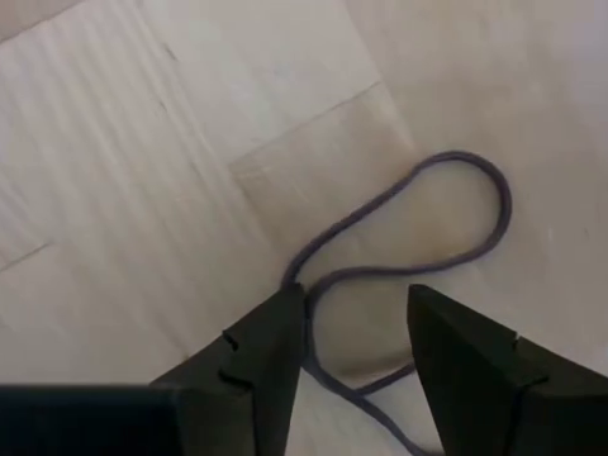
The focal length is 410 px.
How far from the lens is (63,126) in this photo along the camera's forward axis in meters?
0.088

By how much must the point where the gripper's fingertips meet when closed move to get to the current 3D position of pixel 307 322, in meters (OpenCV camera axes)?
(-0.012, 0.004, -0.010)

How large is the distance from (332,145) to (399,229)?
2.6cm

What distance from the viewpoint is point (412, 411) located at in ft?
0.344

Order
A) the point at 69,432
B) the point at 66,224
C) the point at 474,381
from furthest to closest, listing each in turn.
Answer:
1. the point at 66,224
2. the point at 474,381
3. the point at 69,432

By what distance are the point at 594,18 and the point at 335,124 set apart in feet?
0.231

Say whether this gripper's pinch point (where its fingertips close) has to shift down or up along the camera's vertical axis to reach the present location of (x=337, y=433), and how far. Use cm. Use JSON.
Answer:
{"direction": "down", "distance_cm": 3.3}

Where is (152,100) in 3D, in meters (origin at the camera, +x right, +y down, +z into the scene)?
(-0.033, -0.028, 0.090)

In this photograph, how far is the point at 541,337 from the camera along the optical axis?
107 mm

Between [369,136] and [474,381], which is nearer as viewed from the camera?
[474,381]

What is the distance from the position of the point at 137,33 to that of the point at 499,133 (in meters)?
0.086

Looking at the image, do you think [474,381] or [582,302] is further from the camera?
[582,302]

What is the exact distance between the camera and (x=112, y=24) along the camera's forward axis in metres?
0.087

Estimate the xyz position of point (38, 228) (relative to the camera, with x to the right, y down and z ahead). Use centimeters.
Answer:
(-5.8, 0.0, 9.0)

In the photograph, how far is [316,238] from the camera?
9.7cm

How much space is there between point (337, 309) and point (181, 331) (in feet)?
0.121

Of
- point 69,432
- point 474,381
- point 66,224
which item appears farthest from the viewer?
point 66,224

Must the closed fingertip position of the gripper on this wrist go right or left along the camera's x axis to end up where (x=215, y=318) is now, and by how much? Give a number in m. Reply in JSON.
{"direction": "left", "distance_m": 0.033}

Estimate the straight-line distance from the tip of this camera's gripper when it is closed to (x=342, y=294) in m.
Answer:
0.011

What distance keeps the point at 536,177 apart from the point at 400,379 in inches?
2.42

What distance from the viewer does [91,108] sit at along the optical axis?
8.9cm

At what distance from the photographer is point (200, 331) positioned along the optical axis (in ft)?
0.316

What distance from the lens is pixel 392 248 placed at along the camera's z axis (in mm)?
100

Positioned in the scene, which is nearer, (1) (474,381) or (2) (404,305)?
(1) (474,381)

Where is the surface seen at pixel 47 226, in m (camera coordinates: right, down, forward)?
(-0.056, 0.000, 0.090)

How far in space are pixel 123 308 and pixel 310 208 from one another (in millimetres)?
48

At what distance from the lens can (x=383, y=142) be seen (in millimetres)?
97
